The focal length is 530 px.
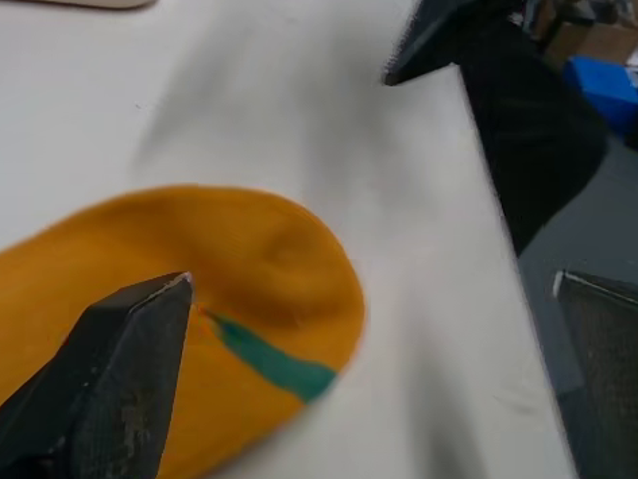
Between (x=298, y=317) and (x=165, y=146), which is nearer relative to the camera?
(x=298, y=317)

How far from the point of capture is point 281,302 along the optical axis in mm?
145

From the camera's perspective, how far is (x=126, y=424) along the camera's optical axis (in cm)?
6.8

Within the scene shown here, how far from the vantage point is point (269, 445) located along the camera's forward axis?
123 millimetres

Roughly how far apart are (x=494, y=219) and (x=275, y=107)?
0.11 metres

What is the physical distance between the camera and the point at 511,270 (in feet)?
0.60

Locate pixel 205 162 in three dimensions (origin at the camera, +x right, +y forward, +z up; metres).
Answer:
(-0.043, 0.203, 0.029)

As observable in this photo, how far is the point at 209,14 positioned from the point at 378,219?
0.19m

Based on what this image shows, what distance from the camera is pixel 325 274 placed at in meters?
0.15

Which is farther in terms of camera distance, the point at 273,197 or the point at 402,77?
the point at 273,197

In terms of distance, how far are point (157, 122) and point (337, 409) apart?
0.14 metres

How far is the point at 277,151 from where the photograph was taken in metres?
0.22

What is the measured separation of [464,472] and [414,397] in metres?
0.02

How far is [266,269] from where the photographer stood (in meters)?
0.15

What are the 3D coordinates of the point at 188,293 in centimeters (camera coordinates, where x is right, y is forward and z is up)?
(-2.4, 9.8, -1.0)

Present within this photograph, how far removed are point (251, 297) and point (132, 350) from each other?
73 mm

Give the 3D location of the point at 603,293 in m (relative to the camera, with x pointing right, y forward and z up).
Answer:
(0.046, 0.086, -0.009)

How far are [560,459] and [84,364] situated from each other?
11.8 cm

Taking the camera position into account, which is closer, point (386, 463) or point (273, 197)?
point (386, 463)

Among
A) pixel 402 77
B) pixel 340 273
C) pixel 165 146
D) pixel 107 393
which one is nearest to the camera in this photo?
pixel 107 393

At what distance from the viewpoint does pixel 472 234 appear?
19.5cm

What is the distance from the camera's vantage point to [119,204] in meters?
0.15

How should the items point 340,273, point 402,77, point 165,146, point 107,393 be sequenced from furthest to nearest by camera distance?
1. point 165,146
2. point 340,273
3. point 402,77
4. point 107,393
